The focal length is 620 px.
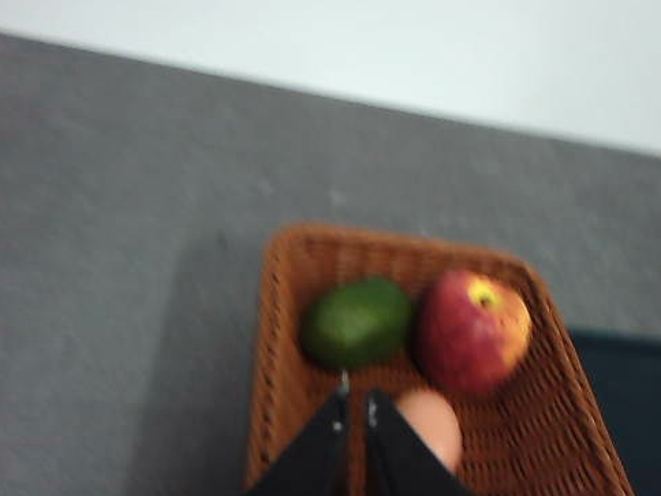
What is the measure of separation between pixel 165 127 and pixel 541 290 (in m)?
0.375

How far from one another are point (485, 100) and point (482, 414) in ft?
1.460

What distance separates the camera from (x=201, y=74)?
2.280 feet

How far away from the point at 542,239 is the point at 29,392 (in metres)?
0.444

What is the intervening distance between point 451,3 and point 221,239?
0.367 meters

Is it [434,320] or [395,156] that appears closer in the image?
[434,320]

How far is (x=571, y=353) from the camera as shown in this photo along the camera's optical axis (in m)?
0.386

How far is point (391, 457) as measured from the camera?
0.096 m

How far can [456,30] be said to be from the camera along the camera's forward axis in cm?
67.5

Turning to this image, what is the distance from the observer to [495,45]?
687 millimetres

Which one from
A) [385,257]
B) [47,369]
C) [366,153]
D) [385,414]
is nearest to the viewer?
[385,414]

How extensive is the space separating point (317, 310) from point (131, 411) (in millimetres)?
122

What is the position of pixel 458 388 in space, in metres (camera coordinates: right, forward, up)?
(0.080, 0.385, -0.089)

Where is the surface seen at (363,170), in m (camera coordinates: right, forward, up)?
(0.033, 0.613, 0.077)

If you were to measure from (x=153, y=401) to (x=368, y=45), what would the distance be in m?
0.464

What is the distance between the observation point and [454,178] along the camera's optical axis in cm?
63.7

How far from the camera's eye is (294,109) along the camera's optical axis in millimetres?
677

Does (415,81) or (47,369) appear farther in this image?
(415,81)

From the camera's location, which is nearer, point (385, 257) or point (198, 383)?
point (198, 383)

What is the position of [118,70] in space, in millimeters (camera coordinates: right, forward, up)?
(-219, 662, 184)

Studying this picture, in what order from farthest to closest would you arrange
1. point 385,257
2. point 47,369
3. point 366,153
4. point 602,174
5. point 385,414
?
1. point 602,174
2. point 366,153
3. point 385,257
4. point 47,369
5. point 385,414

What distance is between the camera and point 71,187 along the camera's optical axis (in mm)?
506

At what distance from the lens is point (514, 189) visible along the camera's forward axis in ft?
2.112
